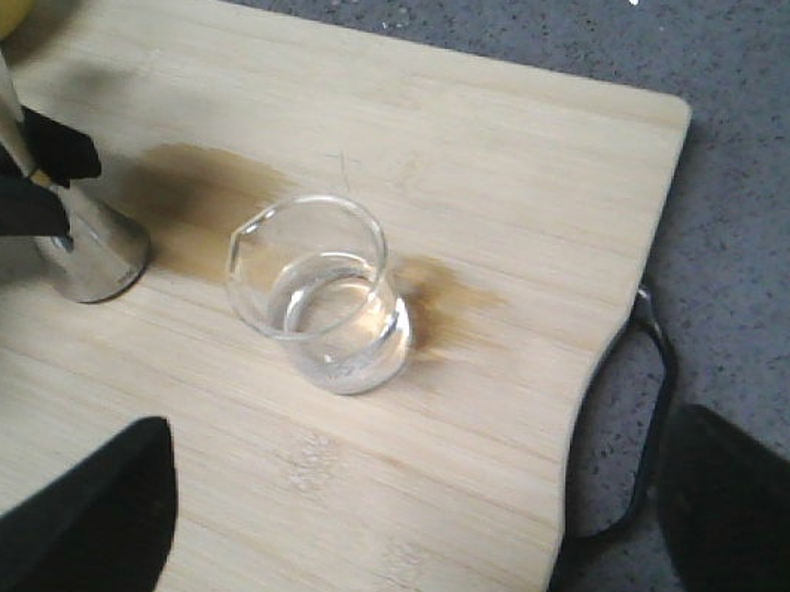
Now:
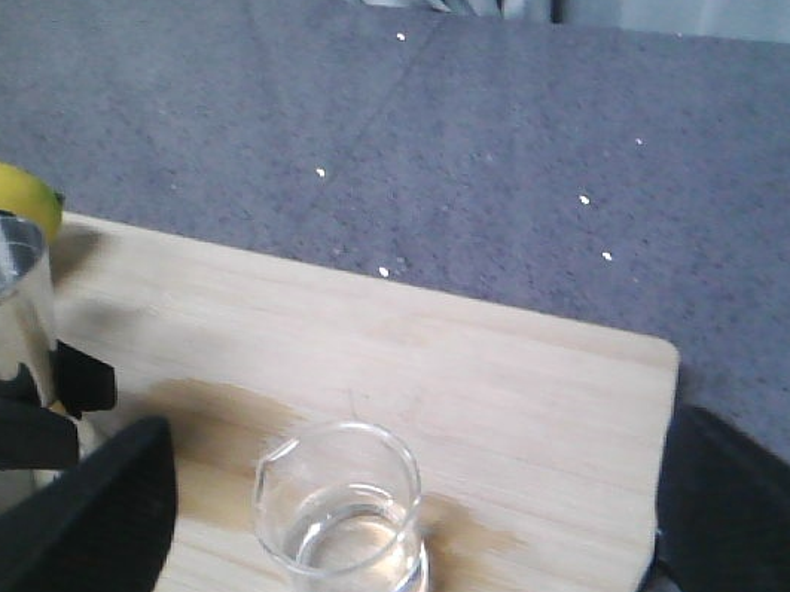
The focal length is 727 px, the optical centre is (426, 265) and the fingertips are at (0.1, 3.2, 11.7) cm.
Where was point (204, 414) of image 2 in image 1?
[199, 179]
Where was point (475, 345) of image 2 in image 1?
[473, 107]
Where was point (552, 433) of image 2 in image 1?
[545, 198]
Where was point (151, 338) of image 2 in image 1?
[142, 101]
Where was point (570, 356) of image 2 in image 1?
[573, 117]
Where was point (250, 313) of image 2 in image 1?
[241, 74]
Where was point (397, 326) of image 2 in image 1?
[393, 87]
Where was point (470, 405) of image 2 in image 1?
[463, 170]
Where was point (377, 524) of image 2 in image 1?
[360, 285]
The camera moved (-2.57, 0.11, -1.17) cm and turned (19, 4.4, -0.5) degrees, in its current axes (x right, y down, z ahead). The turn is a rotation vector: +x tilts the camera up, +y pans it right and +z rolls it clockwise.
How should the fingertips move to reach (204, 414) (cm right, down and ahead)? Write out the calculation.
Same point in image 1: (199, 179)
Lens distortion: small
Without the rotation = (199, 179) rotated by (-19, -4.4, 0.5) degrees = (131, 422)
Shift in x = 131 - 204 = -73 px
Pixels from centre = 131 - 426 = -295 px
Depth = (focal length · move right - pixels from centre · move ahead) / shift = (727 · (-2.57) - (-295) · (-1.17)) / (-73) = (-1868.39 - 345.15) / (-73) = -2213.54 / (-73) = 30.3 cm
Right of the camera = (x - centre x) · depth / focal length = (204 - 426) · 30.3 / 727 = -9.3 cm
Down from the camera = (y - centre y) · depth / focal length = (414 - 265) · 30.3 / 727 = 6.2 cm
Offset = (right, down, depth) - fingertips = (-9.3, 6.2, 30.3) - (0.1, 3.2, 11.7) = (-9.4, 3.0, 18.6) cm
Between the fingers? no
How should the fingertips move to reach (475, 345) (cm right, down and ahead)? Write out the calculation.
Same point in image 1: (473, 107)
Lens distortion: small
Without the rotation = (473, 107) rotated by (-19, -4.4, 0.5) degrees = (417, 351)
Shift in x = 417 - 475 = -58 px
Pixels from centre = 417 - 426 = -9 px
Depth = (focal length · move right - pixels from centre · move ahead) / shift = (727 · (-2.57) - (-9) · (-1.17)) / (-58) = (-1868.39 - 10.53) / (-58) = -1878.92 / (-58) = 32.4 cm
Right of the camera = (x - centre x) · depth / focal length = (475 - 426) · 32.4 / 727 = 2.2 cm
Down from the camera = (y - centre y) · depth / focal length = (345 - 265) · 32.4 / 727 = 3.6 cm
Offset = (right, down, depth) - fingertips = (2.2, 3.6, 32.4) - (0.1, 3.2, 11.7) = (2.1, 0.4, 20.7) cm
Between the fingers? no
